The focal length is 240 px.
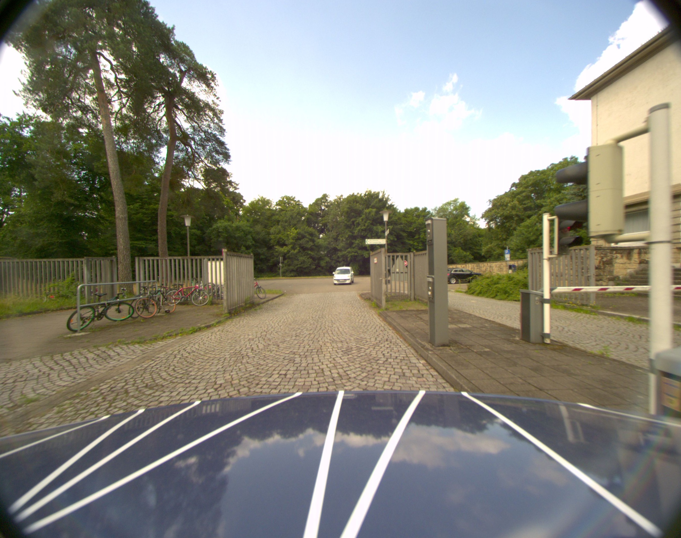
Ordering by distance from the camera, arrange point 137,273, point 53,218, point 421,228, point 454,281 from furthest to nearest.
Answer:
point 421,228 → point 53,218 → point 454,281 → point 137,273

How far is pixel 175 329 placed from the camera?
6.70 metres

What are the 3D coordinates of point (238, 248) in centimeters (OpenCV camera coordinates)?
(-2253, -494, 5191)

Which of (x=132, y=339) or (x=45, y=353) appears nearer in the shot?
(x=45, y=353)

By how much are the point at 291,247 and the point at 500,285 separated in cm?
4077

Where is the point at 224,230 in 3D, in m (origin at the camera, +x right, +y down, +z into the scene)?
(-20.21, -7.15, 41.19)

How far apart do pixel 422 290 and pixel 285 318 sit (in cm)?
560

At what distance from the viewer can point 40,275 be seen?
10.5 m

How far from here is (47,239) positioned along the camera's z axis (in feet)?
89.8

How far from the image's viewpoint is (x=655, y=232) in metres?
1.30

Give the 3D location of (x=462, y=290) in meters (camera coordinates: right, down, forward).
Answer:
(8.40, 1.30, 16.70)

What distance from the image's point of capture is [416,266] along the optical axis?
1056cm

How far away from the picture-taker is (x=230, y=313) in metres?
8.39

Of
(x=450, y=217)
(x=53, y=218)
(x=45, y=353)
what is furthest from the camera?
(x=450, y=217)

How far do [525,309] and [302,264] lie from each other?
4661cm

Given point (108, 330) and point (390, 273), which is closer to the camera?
point (108, 330)

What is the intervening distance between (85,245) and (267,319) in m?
38.3

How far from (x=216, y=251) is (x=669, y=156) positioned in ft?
160

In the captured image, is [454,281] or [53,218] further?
[53,218]

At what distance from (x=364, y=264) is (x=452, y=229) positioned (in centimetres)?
3325

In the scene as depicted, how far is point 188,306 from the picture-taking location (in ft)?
34.7

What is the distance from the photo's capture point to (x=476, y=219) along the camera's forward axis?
6803cm

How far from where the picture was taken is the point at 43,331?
21.0 feet
